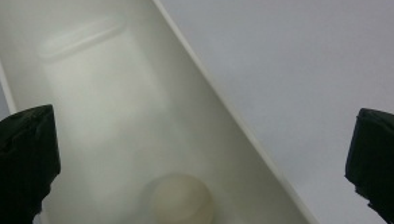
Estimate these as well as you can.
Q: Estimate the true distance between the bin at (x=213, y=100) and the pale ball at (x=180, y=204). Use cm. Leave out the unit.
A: 9.4
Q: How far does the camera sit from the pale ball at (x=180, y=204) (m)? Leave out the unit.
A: 0.207
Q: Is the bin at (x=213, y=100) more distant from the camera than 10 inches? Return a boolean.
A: False
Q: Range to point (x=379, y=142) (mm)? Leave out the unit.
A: 77
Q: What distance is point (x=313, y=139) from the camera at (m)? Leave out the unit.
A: 0.233
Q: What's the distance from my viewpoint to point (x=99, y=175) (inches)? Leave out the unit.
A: 8.5
